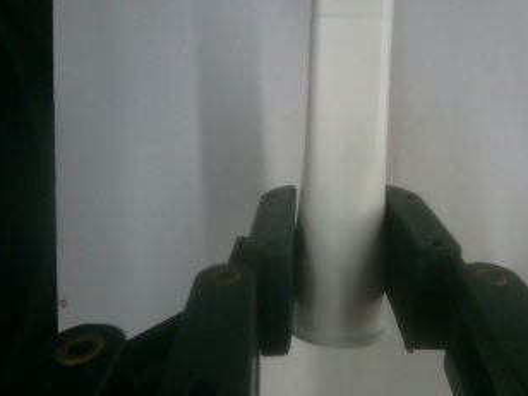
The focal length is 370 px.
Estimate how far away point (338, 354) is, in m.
0.169
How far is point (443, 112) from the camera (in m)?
0.194
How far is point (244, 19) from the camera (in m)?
0.169
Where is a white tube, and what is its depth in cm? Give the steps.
Position in the image: (338, 302)
Edges: (306, 164), (385, 166)
Apparent size = sqrt((385 - 306)**2 + (166 - 164)**2) = 79 px
True size ~ 1.6 cm
Distance = focal length * true size / apparent size = 370 * 1.6 / 79 = 7.5 cm
